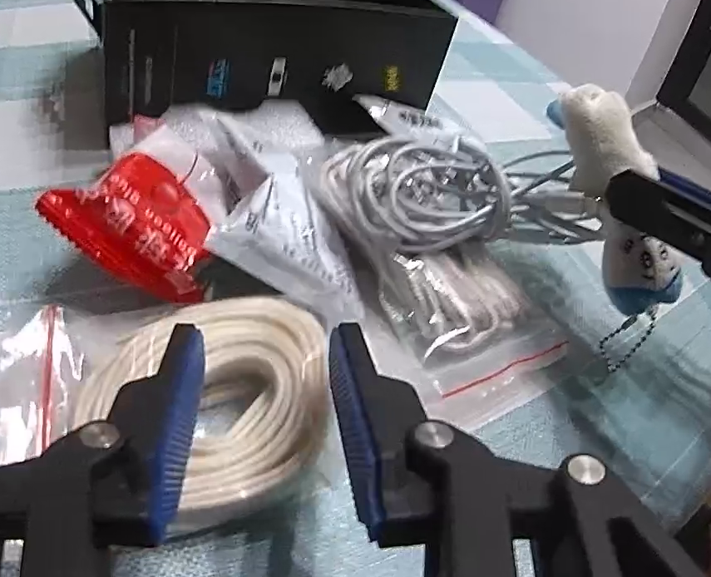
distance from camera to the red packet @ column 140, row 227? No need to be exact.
The camera is 0.14 m from the red packet @ column 140, row 227.

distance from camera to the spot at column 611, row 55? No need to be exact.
The camera is 1.28 m from the spot at column 611, row 55.

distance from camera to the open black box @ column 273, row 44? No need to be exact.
The camera is 0.21 m from the open black box @ column 273, row 44.

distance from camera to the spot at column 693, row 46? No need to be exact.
The camera is 1.50 m from the spot at column 693, row 46.

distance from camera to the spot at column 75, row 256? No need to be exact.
The camera is 0.17 m from the spot at column 75, row 256.

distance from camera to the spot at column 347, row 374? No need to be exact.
The camera is 0.10 m from the spot at column 347, row 374.

